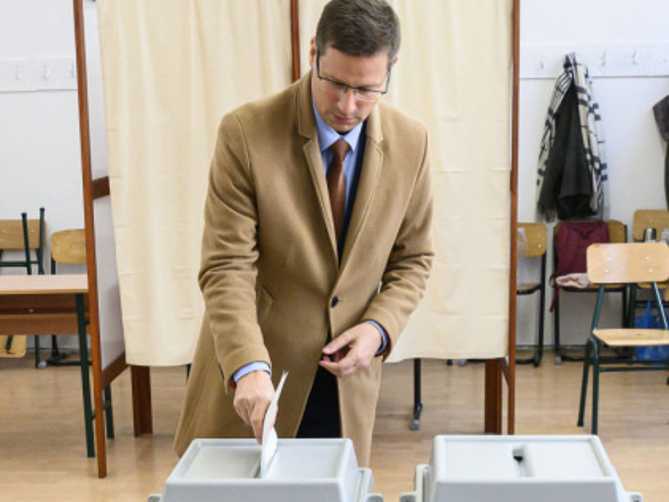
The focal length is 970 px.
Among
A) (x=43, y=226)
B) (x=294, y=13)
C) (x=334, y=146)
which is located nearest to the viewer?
(x=334, y=146)

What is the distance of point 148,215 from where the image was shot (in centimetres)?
390

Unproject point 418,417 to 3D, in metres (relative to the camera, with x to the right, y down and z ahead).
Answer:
(0.40, 0.78, 4.53)

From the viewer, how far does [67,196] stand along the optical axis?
19.4 ft

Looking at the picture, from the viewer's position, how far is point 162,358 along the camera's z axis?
4015 millimetres

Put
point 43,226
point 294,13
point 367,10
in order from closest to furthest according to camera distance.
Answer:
point 367,10 < point 294,13 < point 43,226

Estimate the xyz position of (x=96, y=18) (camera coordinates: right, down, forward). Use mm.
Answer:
(-974, -952, 4010)

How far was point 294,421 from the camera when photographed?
1912 mm

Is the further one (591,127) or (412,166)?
(591,127)

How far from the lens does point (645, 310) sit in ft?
17.9

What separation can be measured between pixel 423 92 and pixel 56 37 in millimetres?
2874

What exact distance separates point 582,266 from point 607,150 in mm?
721

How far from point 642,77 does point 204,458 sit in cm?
471

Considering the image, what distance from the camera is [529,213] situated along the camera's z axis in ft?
18.8

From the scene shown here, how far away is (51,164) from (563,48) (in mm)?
3105

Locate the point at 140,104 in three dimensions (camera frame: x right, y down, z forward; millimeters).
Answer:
(-758, -575, 3823)

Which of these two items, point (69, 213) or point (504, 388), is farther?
point (69, 213)

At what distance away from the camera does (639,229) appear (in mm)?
5615

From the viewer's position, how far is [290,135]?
183 cm

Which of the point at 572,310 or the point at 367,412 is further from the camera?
the point at 572,310

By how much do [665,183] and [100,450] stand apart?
356 cm

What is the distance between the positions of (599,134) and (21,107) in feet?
11.2

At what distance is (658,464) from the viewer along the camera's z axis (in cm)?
387
